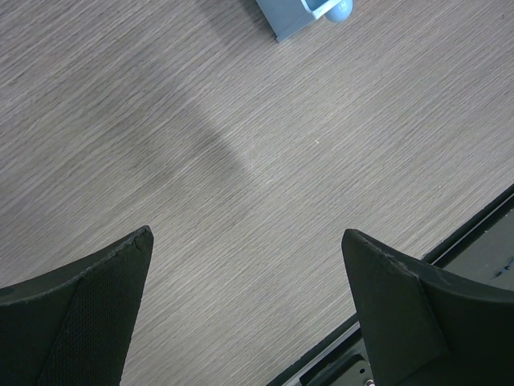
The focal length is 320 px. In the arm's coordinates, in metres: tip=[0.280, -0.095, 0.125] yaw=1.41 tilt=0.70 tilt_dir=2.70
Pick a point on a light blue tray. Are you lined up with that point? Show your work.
Light blue tray: pixel (287, 16)
Spot straight below the gripper: (220, 188)
Error right in the image: about 0.039 m
Error up in the image: about 0.119 m
Image right, in the arm's axes = (cos(yaw), sin(yaw)) = (cos(1.41), sin(1.41)) = (0.160, 0.987)
Image up, in the arm's axes = (-sin(yaw), cos(yaw)) = (-0.987, 0.160)
Move = error right * image right + error up * image up = 0.039 * (0.160, 0.987) + 0.119 * (-0.987, 0.160) = (-0.111, 0.058) m
Goal = tip + move = (0.280, -0.095) + (-0.111, 0.058) = (0.169, -0.037) m
Length of the move = sqrt((-0.111)^2 + 0.058^2) = 0.125 m
Lined up (within 0.02 m)? 0.125 >= 0.02, so no
